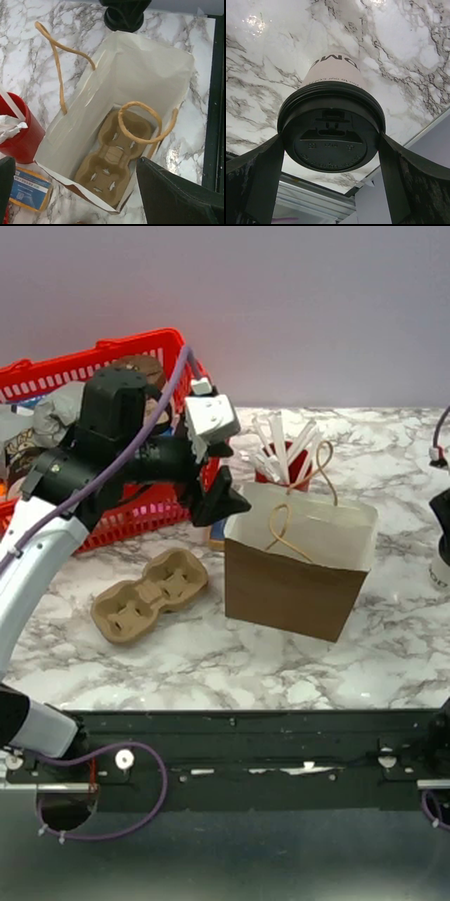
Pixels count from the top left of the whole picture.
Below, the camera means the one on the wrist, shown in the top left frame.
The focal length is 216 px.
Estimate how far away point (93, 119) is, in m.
0.399
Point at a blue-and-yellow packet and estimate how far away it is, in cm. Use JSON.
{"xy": [30, 189], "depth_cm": 46.2}
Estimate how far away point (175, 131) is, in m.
0.514
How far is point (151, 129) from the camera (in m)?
0.472
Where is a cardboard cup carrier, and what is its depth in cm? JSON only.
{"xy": [113, 160], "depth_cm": 45.8}
